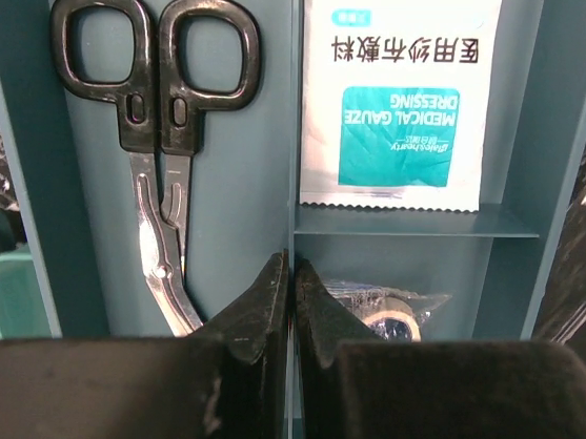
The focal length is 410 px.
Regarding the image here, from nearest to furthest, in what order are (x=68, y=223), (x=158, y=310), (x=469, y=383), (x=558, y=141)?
(x=469, y=383) → (x=558, y=141) → (x=68, y=223) → (x=158, y=310)

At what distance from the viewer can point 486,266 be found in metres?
0.153

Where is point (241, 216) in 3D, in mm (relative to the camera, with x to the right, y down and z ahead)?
(-19, -1, 150)

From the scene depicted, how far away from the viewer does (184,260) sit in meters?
0.156

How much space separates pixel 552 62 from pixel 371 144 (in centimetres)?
5.6

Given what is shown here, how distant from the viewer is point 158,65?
12.8 centimetres

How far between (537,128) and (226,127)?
9.8cm

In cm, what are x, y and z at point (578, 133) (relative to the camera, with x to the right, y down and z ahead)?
(7.7, -2.3, 10.9)

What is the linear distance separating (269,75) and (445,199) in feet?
0.229

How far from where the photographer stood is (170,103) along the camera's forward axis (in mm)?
131

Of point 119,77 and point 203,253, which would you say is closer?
point 119,77

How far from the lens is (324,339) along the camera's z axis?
0.075 metres

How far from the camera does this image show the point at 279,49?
0.128 m

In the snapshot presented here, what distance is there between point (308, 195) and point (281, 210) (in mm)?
16

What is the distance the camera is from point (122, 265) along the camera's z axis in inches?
6.27

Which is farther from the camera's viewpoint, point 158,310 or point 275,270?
point 158,310

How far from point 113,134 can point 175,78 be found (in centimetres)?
3.1

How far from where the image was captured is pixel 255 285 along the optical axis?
4.39 inches

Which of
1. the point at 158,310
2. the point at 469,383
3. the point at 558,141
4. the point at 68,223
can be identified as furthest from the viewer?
the point at 158,310

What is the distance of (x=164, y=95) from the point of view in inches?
5.12

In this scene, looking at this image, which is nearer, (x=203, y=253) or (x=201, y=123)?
(x=201, y=123)

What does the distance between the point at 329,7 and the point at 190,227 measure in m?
0.088

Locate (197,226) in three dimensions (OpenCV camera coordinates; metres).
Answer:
(-0.035, 0.002, 0.152)
